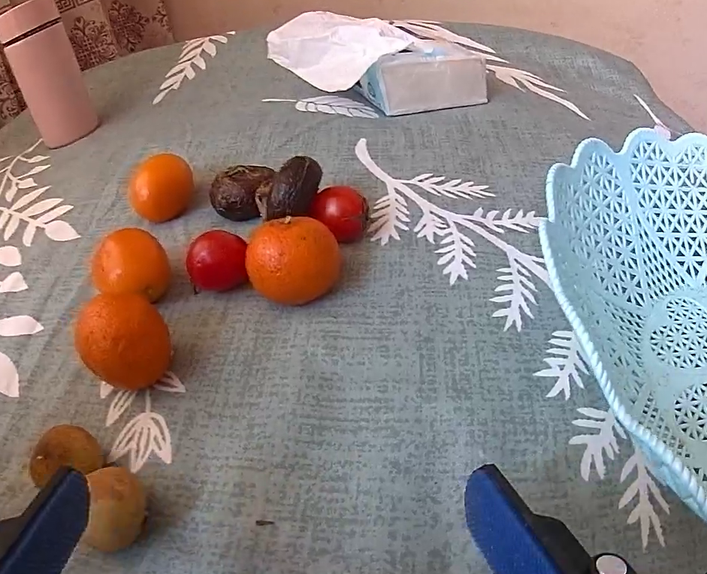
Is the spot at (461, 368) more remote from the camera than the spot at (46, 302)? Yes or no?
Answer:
No.
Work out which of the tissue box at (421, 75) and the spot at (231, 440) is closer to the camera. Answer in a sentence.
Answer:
The spot at (231, 440) is nearer the lens.
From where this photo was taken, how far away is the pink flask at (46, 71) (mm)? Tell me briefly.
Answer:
Roughly 339 mm.
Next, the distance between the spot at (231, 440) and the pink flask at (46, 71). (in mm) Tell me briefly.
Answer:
Roughly 409 mm.
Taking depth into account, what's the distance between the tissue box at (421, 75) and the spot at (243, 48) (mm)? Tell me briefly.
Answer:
Approximately 257 mm.
